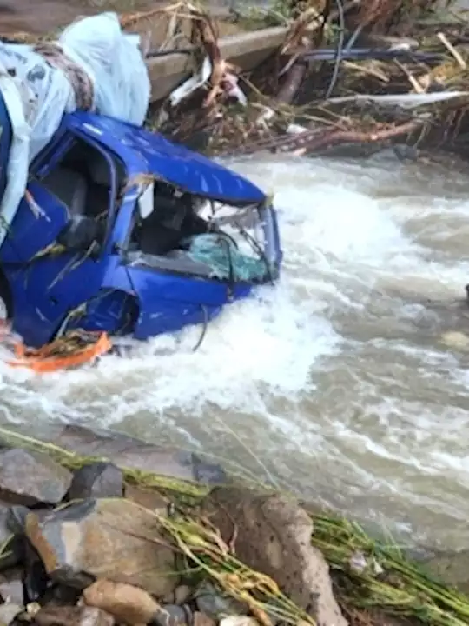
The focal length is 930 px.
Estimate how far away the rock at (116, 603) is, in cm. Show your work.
Endpoints: (88, 586), (155, 617)
Actual size ≈ 26.9 cm
Size in pixels = √((155 − 88)² + (617 − 586)²) = 74 px
Distance from the camera = focal length × actual size ÷ size in pixels = 930 × 26.9 ÷ 74 = 338.1 cm
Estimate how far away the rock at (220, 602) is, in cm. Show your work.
Endpoints: (198, 585), (246, 614)
Actual size ≈ 21.2 cm
Size in pixels = √((246 − 198)² + (614 − 585)²) = 56 px
Distance from the camera = focal length × actual size ÷ size in pixels = 930 × 21.2 ÷ 56 = 352.1 cm
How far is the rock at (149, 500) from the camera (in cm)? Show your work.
Endpoints: (125, 486), (168, 509)
Actual size ≈ 21.9 cm
Size in pixels = √((168 − 125)² + (509 − 486)²) = 49 px
Distance from the camera = focal length × actual size ÷ size in pixels = 930 × 21.9 ÷ 49 = 415.7 cm
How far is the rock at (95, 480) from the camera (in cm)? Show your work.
Endpoints: (67, 491), (124, 487)
Actual size ≈ 25.7 cm
Size in pixels = √((124 − 67)² + (491 − 487)²) = 57 px
Distance from the camera = focal length × actual size ÷ size in pixels = 930 × 25.7 ÷ 57 = 419.3 cm
